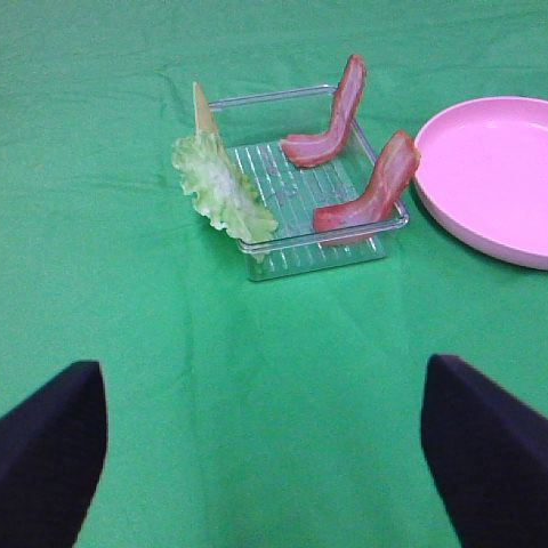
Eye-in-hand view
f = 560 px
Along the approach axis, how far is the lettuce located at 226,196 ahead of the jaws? 31.6 centimeters
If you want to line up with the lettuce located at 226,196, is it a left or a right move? left
